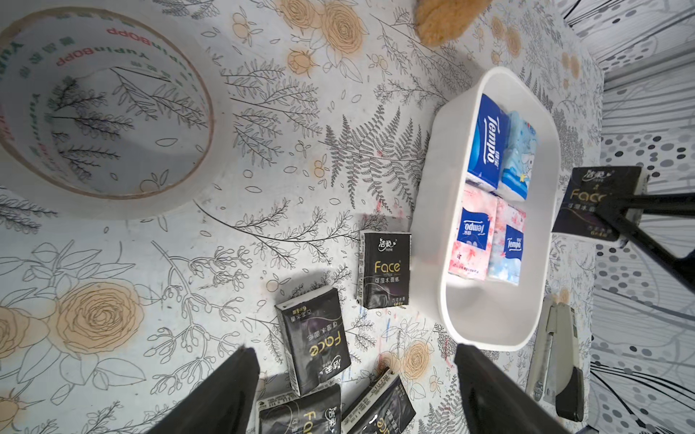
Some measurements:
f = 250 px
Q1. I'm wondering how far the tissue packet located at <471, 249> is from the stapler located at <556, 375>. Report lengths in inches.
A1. About 12.0 inches.

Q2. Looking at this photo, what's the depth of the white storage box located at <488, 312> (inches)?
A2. About 11.6 inches.

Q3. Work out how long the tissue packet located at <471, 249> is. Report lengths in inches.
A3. About 2.9 inches.

